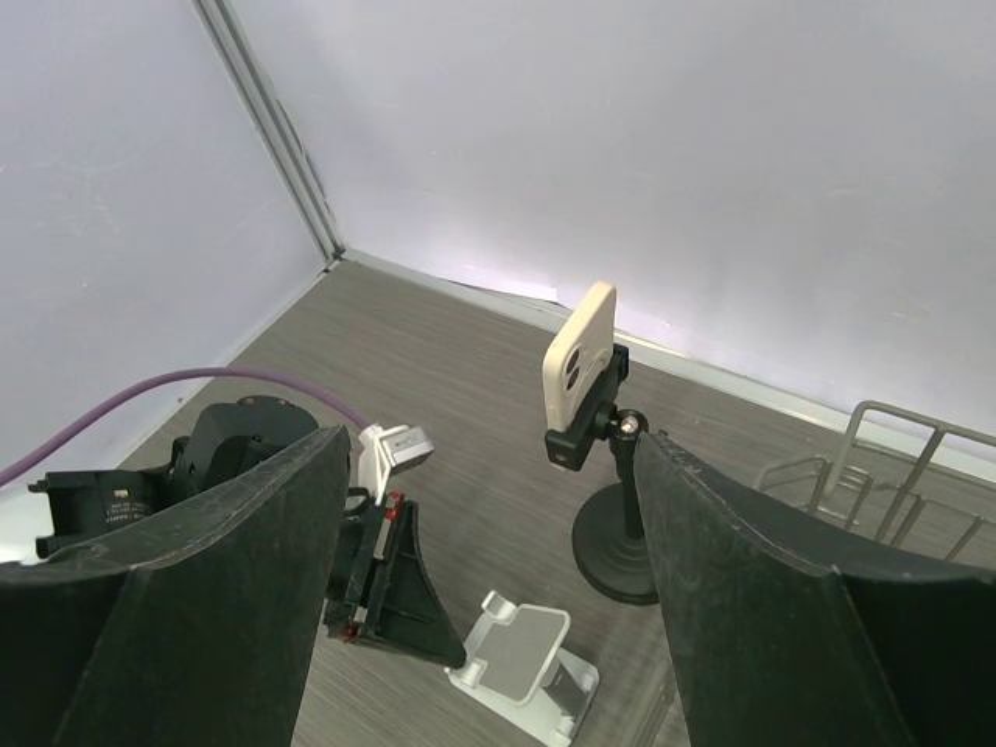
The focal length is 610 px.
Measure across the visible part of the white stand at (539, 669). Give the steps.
Physical size: about 10.5 cm
Endpoints: (470, 633), (592, 698)
Apparent size = sqrt((592 - 470)^2 + (698 - 633)^2) = 138 px
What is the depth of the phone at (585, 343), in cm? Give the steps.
Physical size: about 8.1 cm
Endpoints: (546, 406), (616, 295)
Apparent size = sqrt((616 - 546)^2 + (406 - 295)^2) = 131 px
Distance = focal length * physical size / apparent size = 610 * 8.1 / 131 = 37.7 cm
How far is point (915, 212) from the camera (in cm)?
44.8
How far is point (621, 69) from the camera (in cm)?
49.5
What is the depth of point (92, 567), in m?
0.064
